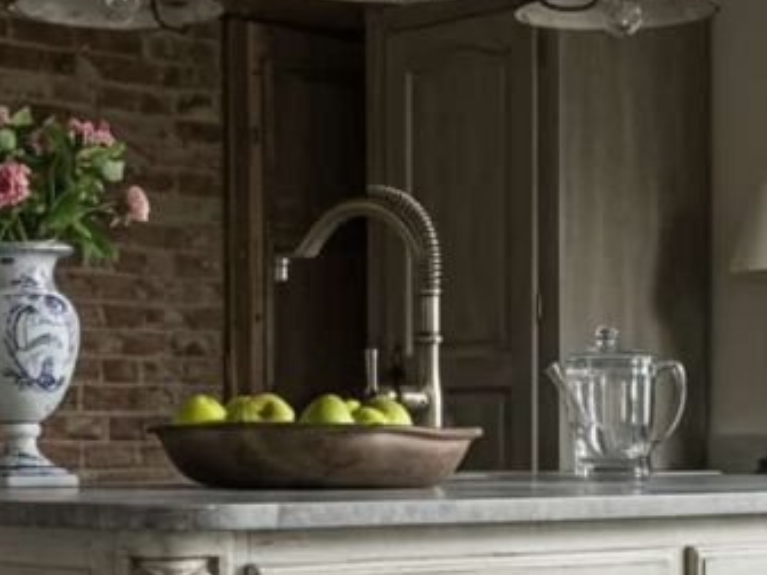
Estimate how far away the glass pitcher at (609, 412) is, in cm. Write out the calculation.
Edge pixels: (612, 329), (612, 475)
Real span ~ 21.1 cm
Span in the image = 475 - 329 = 146 px
Focal length ~ 2220 px
Depth = focal length * real span / span in the image = 2220 * 21.1 / 146 = 320.8 cm
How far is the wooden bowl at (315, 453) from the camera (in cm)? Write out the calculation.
Edge pixels: (160, 447), (472, 447)
Real span ~ 37.2 cm
Span in the image = 472 - 160 = 312 px
Depth = focal length * real span / span in the image = 2220 * 37.2 / 312 = 264.7 cm
